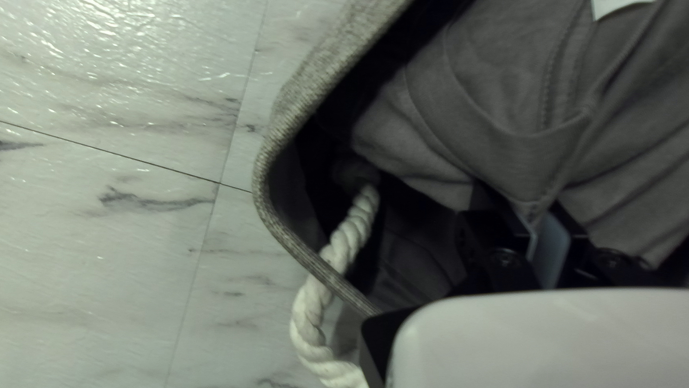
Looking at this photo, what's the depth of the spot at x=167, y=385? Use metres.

0.284

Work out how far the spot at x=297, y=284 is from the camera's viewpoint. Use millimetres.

289

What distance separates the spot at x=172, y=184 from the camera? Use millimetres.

267

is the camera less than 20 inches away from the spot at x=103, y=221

Yes

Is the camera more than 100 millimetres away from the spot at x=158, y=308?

Yes

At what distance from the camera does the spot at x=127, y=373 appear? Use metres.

0.279

